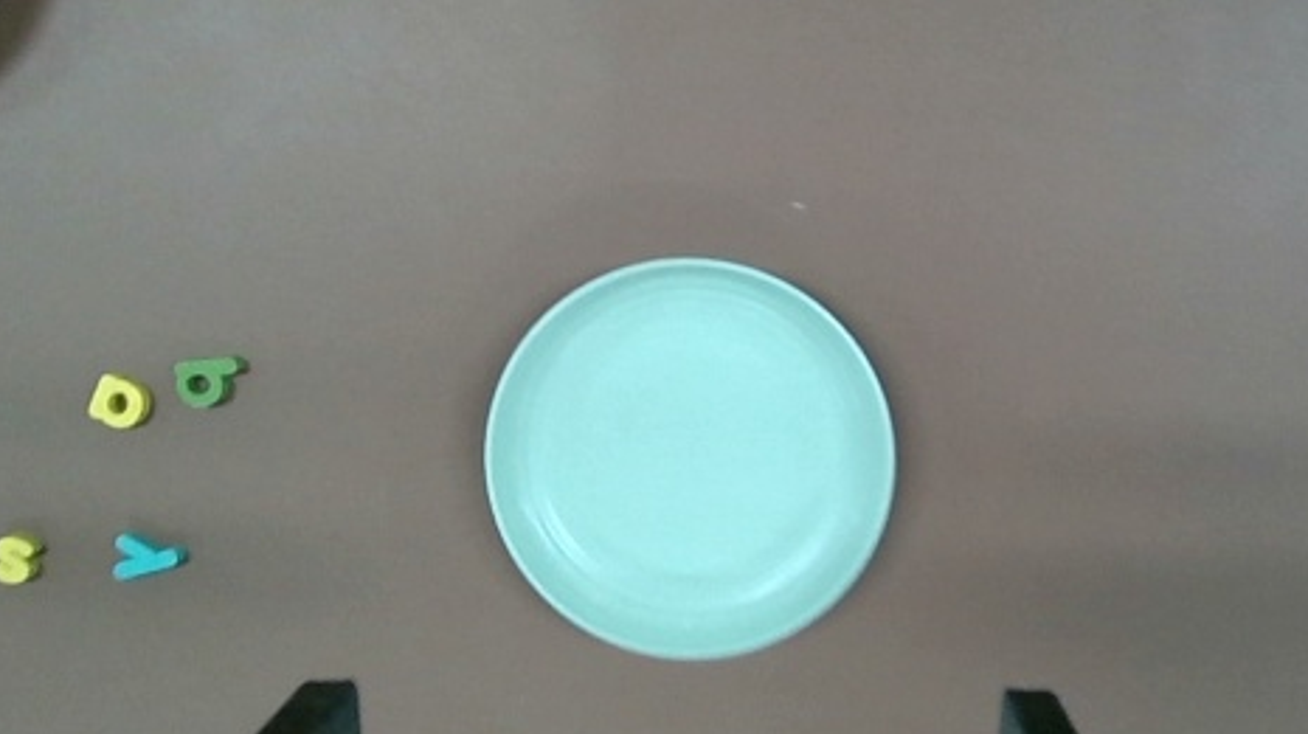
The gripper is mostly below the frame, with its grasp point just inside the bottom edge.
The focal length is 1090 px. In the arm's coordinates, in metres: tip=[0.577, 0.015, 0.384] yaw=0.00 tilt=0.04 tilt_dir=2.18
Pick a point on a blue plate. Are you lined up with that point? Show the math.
Blue plate: pixel (687, 437)
Spot straight below the gripper: (748, 371)
Gap right in the picture ≈ -0.031 m
Gap up in the picture ≈ -0.033 m
Picture right, in the arm's axes = (cos(yaw), sin(yaw)) = (cos(0.00), sin(0.00)) = (1.000, 0.000)
Picture up, in the arm's axes = (-sin(yaw), cos(yaw)) = (0.000, 1.000)
Move = gap right × picture right + gap up × picture up = -0.031 × (1.000, 0.000) + (-0.033) × (0.000, 1.000) = (-0.031, -0.033) m
Goal = tip + move = (0.577, 0.015) + (-0.031, -0.033) = (0.546, -0.018) m
Length of the move = √((-0.031)² + (-0.033)²) = 0.045 m
Lined up (within 0.02 m)? 0.045 ≥ 0.02, so no
